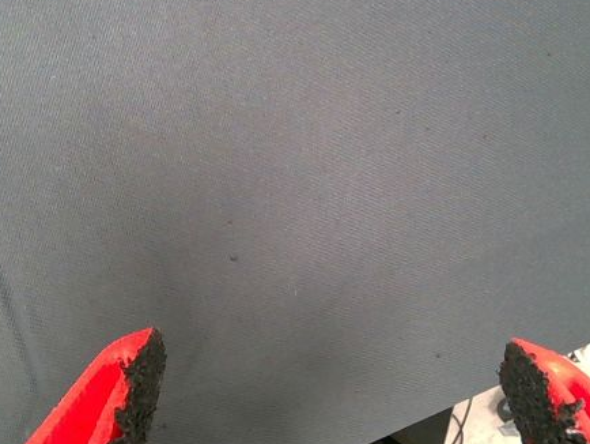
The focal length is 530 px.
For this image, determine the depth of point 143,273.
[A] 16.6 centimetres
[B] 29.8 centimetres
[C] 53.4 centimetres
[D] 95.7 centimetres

[A]

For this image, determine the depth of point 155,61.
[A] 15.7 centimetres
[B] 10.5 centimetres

[A]

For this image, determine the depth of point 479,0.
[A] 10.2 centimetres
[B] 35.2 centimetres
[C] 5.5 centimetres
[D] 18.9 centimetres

[D]

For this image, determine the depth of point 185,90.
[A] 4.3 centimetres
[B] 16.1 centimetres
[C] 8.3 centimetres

[B]

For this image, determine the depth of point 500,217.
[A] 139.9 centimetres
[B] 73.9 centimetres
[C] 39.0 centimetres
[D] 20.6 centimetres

[D]

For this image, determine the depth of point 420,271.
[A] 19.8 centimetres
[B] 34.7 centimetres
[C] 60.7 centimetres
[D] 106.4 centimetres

[A]

